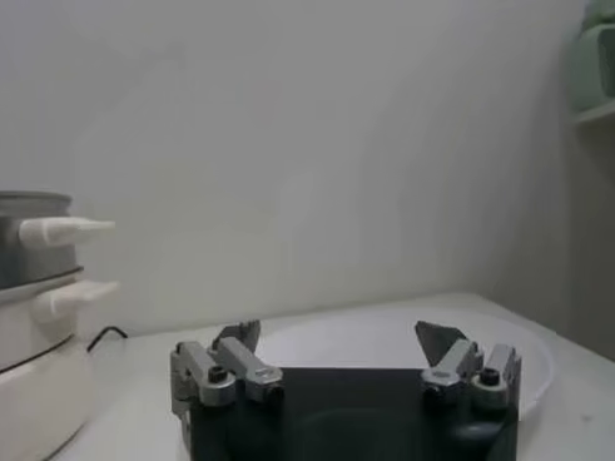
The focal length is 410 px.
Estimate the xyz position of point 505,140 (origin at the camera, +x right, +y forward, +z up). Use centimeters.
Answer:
(35.1, 71.4, 15.8)

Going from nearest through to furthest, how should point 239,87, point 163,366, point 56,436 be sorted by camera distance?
point 56,436
point 163,366
point 239,87

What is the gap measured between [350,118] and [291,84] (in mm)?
114

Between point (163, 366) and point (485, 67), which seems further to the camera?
point (485, 67)

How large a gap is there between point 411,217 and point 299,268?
215 millimetres

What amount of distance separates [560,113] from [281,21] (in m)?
0.515

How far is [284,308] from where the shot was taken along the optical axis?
71.3 centimetres

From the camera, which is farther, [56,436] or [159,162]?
[159,162]

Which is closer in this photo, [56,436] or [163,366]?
[56,436]

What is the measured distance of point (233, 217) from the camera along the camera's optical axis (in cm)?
70.1

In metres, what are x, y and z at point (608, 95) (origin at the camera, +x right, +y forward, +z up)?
(0.503, 0.666, 0.225)

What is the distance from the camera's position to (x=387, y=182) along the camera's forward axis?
2.324 feet

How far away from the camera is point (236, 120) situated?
0.691 m

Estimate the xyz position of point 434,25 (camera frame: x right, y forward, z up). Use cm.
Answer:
(21.7, 69.4, 35.1)

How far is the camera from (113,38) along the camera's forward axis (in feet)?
2.232

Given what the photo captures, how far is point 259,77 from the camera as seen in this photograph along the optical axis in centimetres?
68.6

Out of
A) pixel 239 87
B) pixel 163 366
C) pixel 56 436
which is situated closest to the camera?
pixel 56 436

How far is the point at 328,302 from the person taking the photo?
71.7cm

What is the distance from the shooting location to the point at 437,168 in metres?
0.711

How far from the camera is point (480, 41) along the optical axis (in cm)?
70.0

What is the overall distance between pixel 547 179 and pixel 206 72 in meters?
0.626

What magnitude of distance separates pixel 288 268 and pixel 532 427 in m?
0.465

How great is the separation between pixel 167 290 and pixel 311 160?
32.9 centimetres
